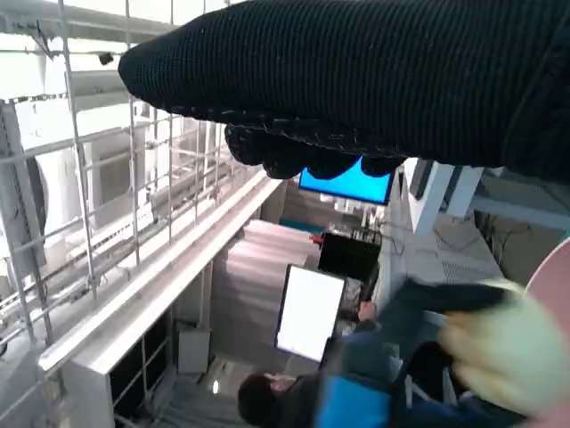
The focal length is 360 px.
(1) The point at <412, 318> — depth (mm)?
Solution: ~161 millimetres
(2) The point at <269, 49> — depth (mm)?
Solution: ~68 millimetres
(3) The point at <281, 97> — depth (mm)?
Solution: ~71 millimetres
